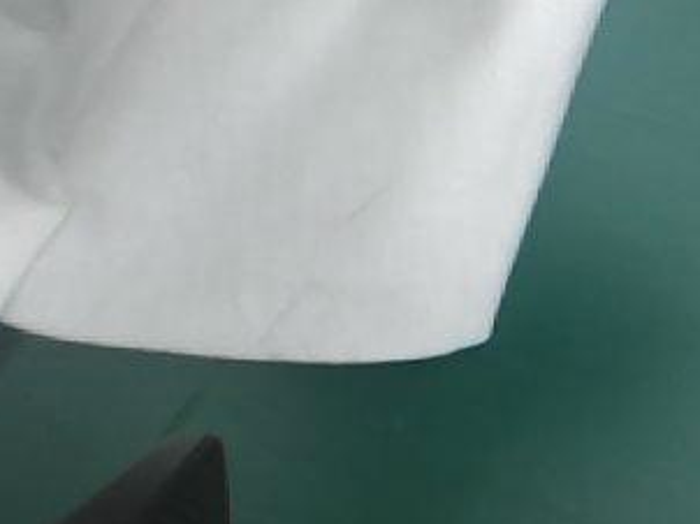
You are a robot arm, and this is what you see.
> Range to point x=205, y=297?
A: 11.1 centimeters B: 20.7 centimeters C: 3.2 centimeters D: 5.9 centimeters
B
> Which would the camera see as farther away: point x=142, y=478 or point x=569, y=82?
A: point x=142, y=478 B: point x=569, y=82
B
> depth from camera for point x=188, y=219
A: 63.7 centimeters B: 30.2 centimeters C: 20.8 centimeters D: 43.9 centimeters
C
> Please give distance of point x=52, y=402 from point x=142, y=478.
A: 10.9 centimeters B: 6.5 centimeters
A
